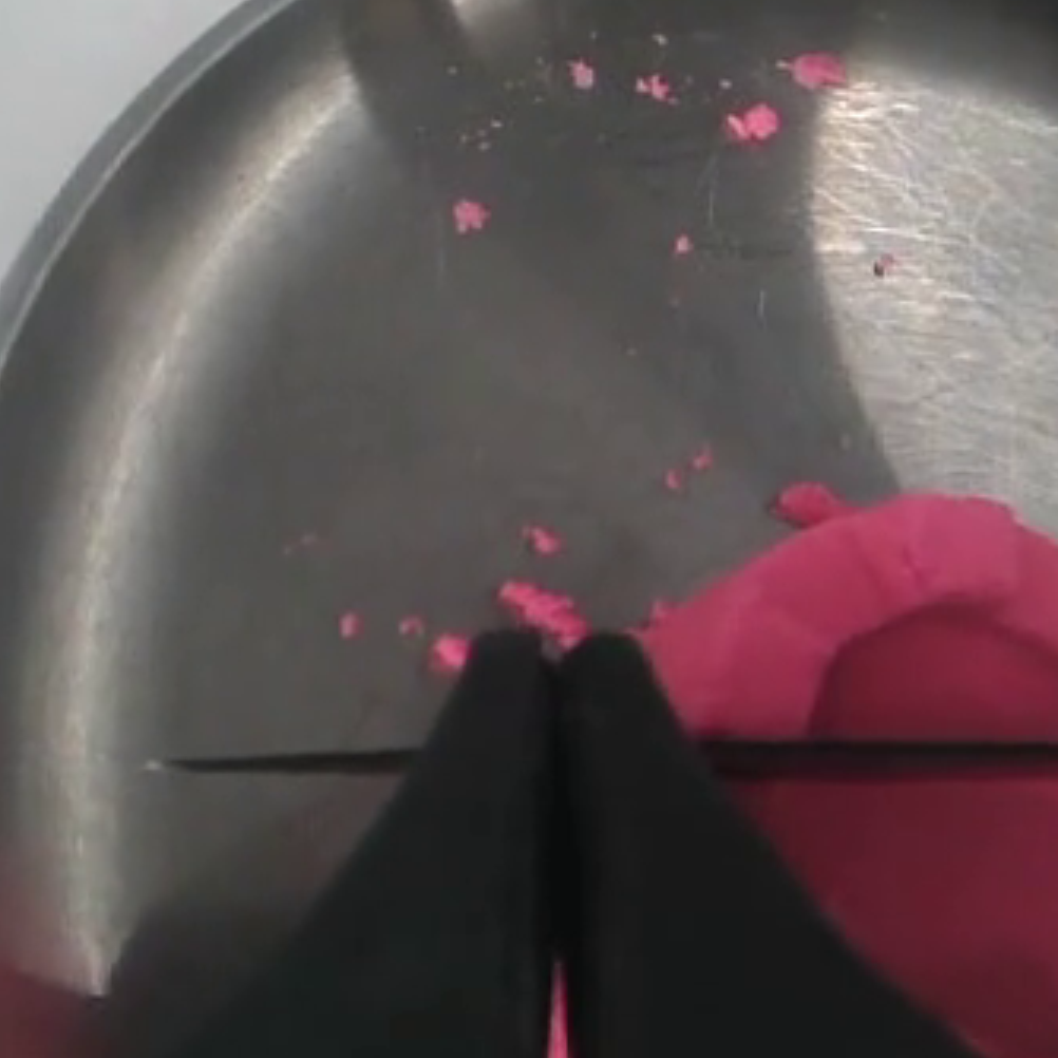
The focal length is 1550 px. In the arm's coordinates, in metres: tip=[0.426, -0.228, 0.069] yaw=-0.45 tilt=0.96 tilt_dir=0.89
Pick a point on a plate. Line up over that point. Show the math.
Plate: at (432, 270)
Going straight down, the gripper lands at: (394, 898)
Gap right in the picture ~ 0.000 m
Gap up in the picture ~ 0.078 m
Picture right, in the arm's axes = (cos(yaw), sin(yaw)) = (cos(-0.45), sin(-0.45)) = (0.900, -0.435)
Picture up, in the arm's axes = (-sin(yaw), cos(yaw)) = (0.435, 0.900)
Move = gap right * picture right + gap up * picture up = 0.000 * (0.900, -0.435) + 0.078 * (0.435, 0.900) = (0.034, 0.070) m
New position = tip + move = (0.426, -0.228) + (0.034, 0.070) = (0.460, -0.158) m
Length of the move = sqrt(0.034**2 + 0.070**2) = 0.078 m
Lined up to begin with (within 0.02 m)? 0.078 >= 0.02, so no
